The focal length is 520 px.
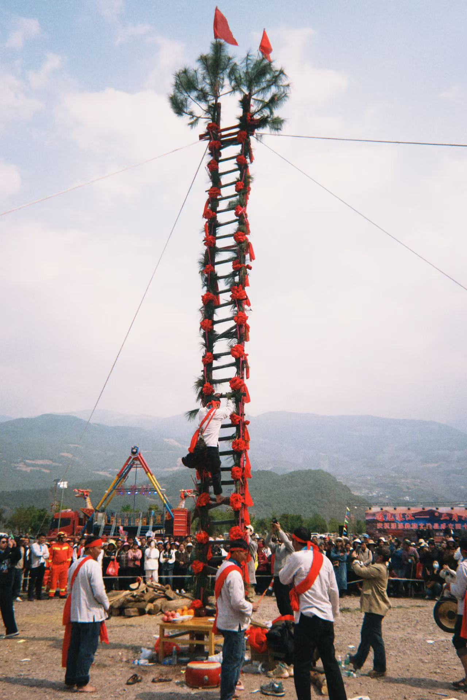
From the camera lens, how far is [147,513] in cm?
4950

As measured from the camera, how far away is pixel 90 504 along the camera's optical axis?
162 feet

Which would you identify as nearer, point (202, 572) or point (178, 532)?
point (202, 572)

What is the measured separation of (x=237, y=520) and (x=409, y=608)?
8.20m

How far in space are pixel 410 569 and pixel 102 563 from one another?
1039 cm

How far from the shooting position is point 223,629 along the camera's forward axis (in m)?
5.80

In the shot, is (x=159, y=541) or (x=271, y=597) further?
(x=159, y=541)

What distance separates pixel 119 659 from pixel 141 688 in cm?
175

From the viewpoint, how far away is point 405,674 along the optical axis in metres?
7.47

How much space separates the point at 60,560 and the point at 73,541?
5.45 meters

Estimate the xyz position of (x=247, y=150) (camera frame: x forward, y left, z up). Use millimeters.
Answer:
(11117, -301, 4288)

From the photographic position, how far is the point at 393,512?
63.3 metres

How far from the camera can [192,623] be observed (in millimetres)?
7961

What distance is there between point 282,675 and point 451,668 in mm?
2677

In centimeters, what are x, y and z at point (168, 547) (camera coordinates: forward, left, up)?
(1778, 222, -678)

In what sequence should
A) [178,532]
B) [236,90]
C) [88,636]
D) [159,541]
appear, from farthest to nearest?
1. [178,532]
2. [159,541]
3. [236,90]
4. [88,636]

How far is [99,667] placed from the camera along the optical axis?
7.92m

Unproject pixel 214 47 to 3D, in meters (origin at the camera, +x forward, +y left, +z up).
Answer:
(11.47, 0.42, 6.69)

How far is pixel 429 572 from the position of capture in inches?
658

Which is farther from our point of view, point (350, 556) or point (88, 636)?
point (350, 556)

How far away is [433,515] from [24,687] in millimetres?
56228

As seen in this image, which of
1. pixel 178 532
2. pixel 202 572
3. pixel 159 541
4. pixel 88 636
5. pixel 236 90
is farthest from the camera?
pixel 178 532

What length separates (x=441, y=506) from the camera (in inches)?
2490
